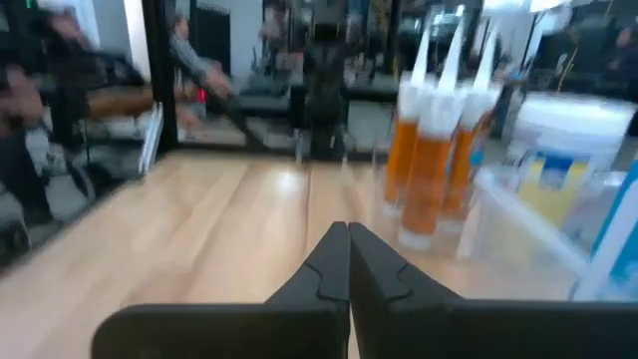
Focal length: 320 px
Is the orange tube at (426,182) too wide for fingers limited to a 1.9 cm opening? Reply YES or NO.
YES

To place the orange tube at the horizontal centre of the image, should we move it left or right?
Left

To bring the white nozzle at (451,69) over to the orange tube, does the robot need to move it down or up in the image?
Down

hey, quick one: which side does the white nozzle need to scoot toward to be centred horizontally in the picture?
Left

